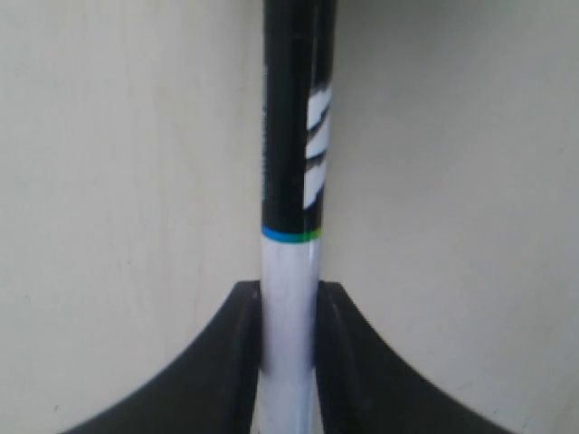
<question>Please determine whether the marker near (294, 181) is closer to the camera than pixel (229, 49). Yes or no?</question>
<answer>yes</answer>
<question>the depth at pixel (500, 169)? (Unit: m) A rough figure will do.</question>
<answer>0.12 m</answer>
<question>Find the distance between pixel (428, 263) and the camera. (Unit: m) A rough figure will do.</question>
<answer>0.14 m</answer>
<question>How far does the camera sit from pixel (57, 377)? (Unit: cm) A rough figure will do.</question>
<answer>17 cm</answer>
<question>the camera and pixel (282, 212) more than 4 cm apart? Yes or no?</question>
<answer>yes</answer>
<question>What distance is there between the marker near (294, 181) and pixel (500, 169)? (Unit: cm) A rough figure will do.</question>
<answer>7 cm</answer>
